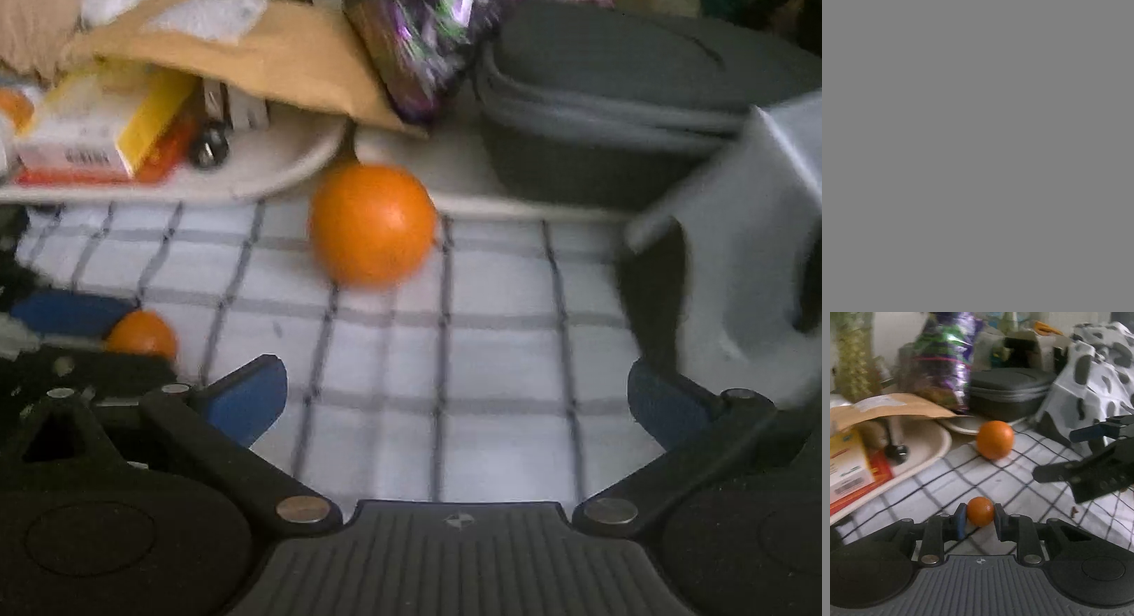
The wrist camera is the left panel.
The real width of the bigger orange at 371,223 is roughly 5.1 cm.
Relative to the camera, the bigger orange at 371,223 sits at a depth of 19.0 cm.
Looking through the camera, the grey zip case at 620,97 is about 19.4 cm away.
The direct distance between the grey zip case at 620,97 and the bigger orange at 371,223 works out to 10.7 cm.
